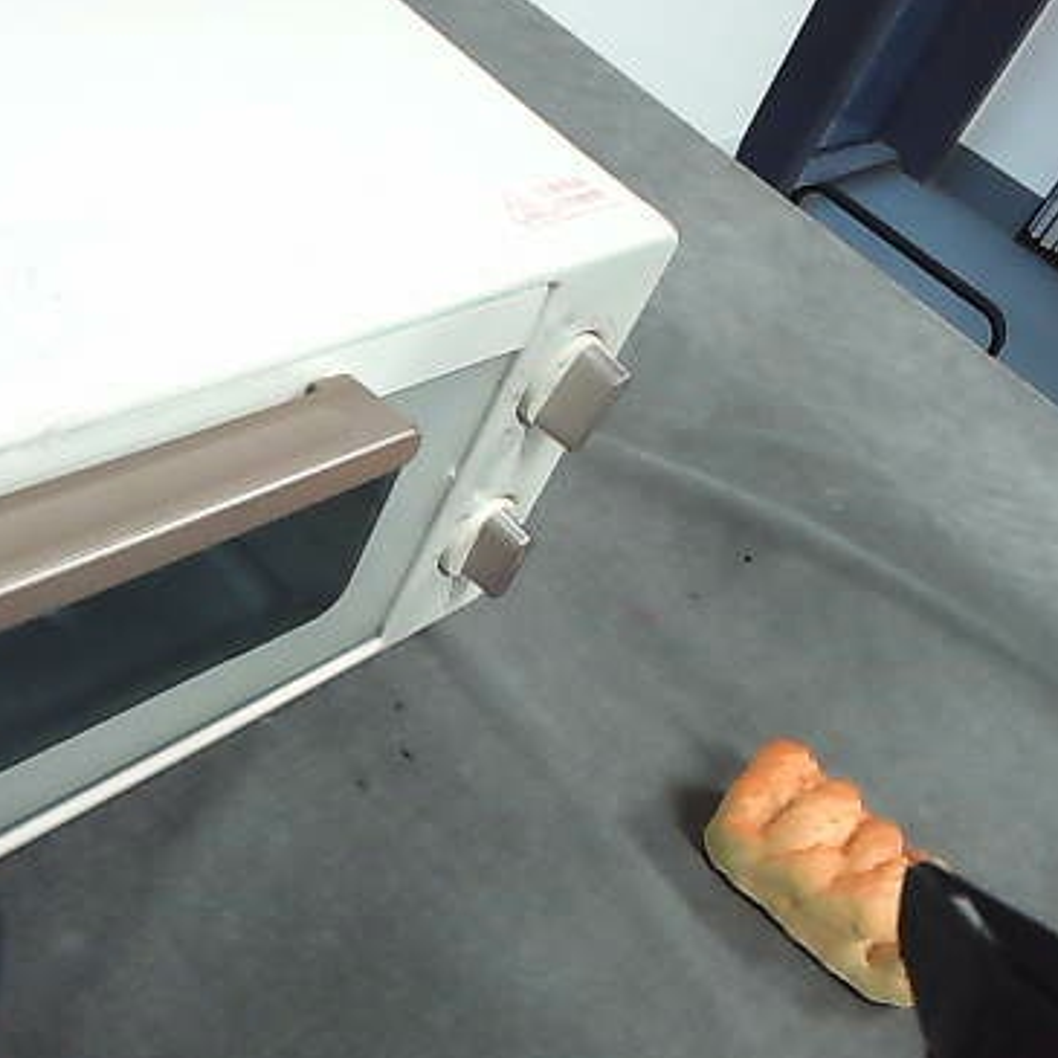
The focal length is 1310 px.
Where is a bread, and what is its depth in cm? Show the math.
Pixel: (824, 862)
Opposite edges: (786, 931), (885, 821)
Span in the image = √((885 − 786)² + (931 − 821)²) = 148 px
Physical span ≈ 5.6 cm
Distance = focal length × physical span ÷ span in the image = 1310 × 5.6 ÷ 148 = 49.6 cm
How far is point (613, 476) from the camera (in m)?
0.675
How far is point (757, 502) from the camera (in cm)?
70.6
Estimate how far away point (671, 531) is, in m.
0.661
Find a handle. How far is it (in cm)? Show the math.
Pixel: (120, 511)
Opposite edges: (103, 462), (139, 575)
Span in the image = √((139 − 103)² + (575 − 462)²) = 119 px
Physical span ≈ 2.6 cm
Distance = focal length × physical span ÷ span in the image = 1310 × 2.6 ÷ 119 = 28.6 cm
